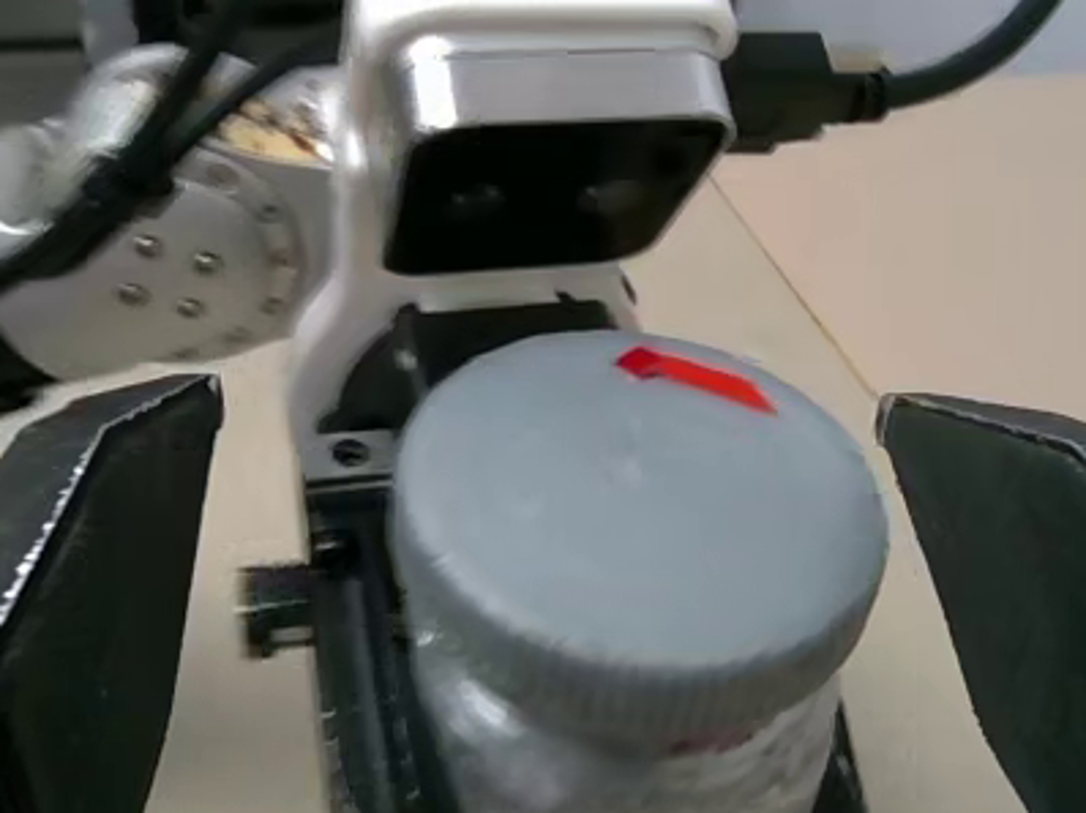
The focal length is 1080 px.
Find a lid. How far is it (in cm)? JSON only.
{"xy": [639, 530], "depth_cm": 9.7}
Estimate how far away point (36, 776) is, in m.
0.063
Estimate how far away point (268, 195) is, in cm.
21.7
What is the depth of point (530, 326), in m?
0.170
